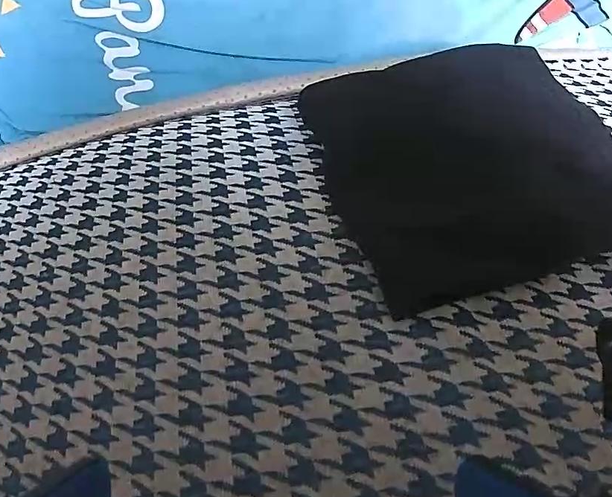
(1) I'd like the distance from the camera to the garment at <479, 170>.
Solution: 33.4 centimetres
(2) Of the two, the spot at pixel <219, 449> and the spot at pixel <270, 318>, which one is farther back?
Solution: the spot at pixel <270, 318>
(3) How far is it from the houndstooth cover at <128, 327> over to the garment at <479, 170>?
Solution: 23.3 centimetres
(4) For this image, determine the depth of the spot at pixel <281, 42>.
Solution: 51.5 centimetres
(5) Let me know the depth of the houndstooth cover at <128, 327>.
Solution: 31.2 centimetres
(6) What's the distance from my viewpoint to the spot at pixel <7, 430>?
Solution: 26.2 centimetres
(7) Depth to the spot at pixel <226, 319>, please.
Solution: 30.9 centimetres
(8) Compared with the spot at pixel <257, 135>, is the spot at pixel <531, 242> farther from the camera?
Solution: no
